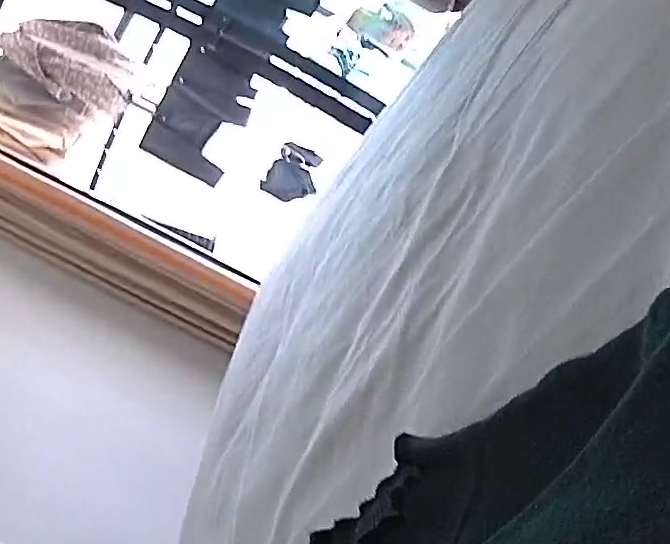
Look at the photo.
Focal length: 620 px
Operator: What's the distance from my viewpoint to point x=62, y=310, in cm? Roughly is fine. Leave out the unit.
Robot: 222
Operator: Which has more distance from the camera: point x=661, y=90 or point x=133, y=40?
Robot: point x=133, y=40
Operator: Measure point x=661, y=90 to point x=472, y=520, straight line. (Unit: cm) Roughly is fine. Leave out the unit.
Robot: 26
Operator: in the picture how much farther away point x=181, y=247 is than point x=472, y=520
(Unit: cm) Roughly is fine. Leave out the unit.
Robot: 221
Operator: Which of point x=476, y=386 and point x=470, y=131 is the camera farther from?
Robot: point x=470, y=131
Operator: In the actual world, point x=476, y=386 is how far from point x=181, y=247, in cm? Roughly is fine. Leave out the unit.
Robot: 225
